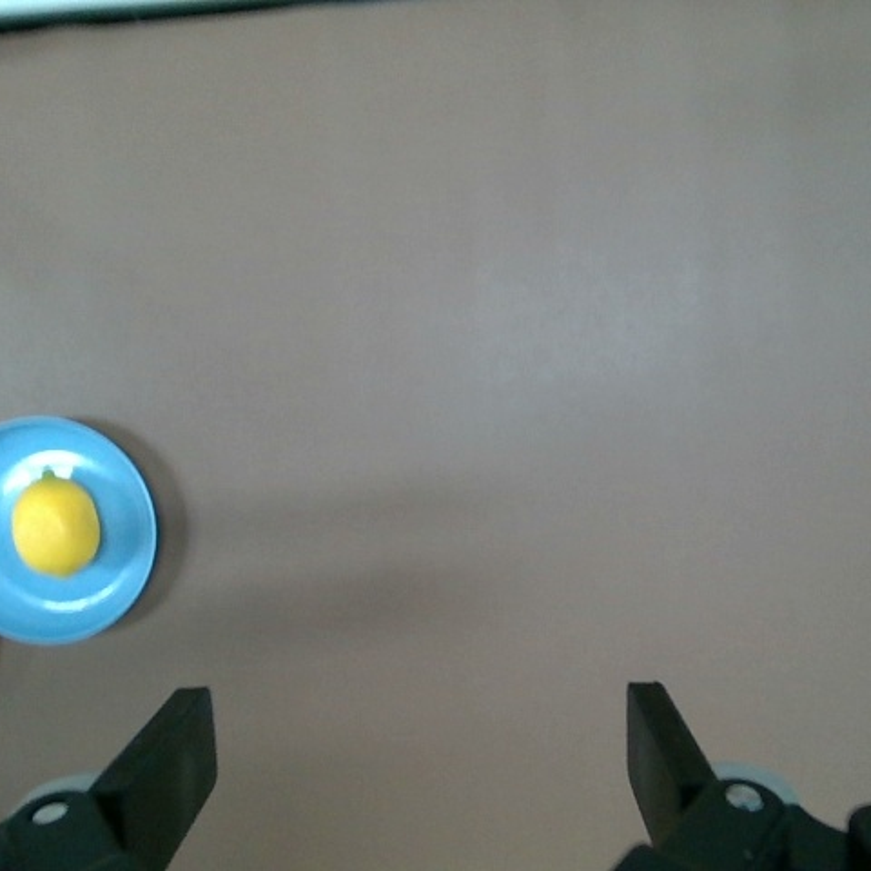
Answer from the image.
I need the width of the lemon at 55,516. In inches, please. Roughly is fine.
Approx. 3 inches.
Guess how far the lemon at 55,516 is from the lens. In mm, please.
Approx. 572 millimeters.
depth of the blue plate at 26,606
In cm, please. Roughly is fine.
Approx. 63 centimeters.
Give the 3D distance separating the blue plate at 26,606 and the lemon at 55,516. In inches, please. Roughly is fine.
Approx. 5 inches.
